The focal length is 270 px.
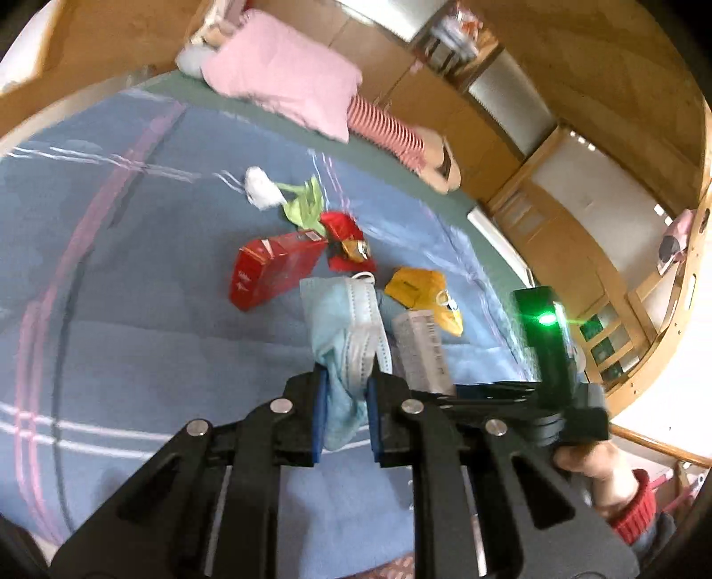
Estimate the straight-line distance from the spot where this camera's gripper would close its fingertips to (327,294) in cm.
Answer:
3.3

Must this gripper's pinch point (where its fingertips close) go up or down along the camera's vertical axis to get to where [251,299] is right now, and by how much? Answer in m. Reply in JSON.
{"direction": "up", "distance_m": 0.024}

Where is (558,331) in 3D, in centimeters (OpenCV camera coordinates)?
(13.3, 2.7, 13.1)

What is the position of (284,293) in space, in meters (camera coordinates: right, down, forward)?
(-0.060, 0.006, 0.264)

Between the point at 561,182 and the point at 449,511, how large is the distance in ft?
6.525

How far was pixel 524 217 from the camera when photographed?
1.467 meters

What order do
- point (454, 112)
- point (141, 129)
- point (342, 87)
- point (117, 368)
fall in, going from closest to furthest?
1. point (117, 368)
2. point (141, 129)
3. point (342, 87)
4. point (454, 112)

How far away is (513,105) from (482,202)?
0.745 m

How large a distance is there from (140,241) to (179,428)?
0.167 meters

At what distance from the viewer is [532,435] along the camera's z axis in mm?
116

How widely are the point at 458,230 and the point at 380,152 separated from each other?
1.356 feet

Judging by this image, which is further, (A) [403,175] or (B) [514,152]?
(B) [514,152]

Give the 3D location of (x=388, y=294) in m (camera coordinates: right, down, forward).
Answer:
(0.049, 0.008, 0.310)

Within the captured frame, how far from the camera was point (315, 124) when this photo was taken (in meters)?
0.659

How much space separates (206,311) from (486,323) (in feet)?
1.658

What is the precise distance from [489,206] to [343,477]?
1977 mm

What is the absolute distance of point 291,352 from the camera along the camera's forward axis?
8.94 inches

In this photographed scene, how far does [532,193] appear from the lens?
143.6 centimetres

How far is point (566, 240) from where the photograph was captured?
118.3 cm

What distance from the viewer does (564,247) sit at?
1.194 meters

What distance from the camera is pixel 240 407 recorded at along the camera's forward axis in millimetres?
172

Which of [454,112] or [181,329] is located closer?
[181,329]

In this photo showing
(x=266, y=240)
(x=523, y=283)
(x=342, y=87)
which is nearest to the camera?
(x=266, y=240)

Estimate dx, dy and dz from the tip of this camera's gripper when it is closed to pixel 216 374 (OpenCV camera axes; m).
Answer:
(-0.094, 0.029, 0.046)

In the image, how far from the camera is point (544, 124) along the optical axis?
1.268 meters

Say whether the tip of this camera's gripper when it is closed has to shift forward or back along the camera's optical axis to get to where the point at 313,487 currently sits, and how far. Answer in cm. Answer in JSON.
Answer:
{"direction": "forward", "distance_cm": 3.1}

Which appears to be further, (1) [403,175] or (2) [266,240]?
(1) [403,175]
